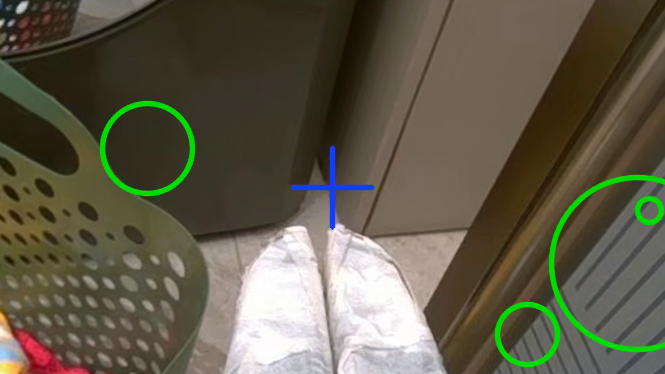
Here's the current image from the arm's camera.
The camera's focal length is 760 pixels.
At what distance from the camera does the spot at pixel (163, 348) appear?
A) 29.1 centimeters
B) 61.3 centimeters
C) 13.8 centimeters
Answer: B) 61.3 centimeters
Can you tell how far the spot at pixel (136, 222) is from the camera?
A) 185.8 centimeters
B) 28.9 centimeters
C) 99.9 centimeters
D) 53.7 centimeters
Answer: D) 53.7 centimeters
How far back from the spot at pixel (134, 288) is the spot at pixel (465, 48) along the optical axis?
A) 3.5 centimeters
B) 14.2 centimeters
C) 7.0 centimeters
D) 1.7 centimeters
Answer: B) 14.2 centimeters
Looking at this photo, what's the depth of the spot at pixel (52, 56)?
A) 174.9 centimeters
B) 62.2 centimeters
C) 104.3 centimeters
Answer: B) 62.2 centimeters
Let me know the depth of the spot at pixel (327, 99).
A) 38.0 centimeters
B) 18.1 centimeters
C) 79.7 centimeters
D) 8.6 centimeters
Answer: C) 79.7 centimeters
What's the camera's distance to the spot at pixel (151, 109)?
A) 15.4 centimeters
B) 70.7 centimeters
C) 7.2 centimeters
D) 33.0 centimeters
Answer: B) 70.7 centimeters
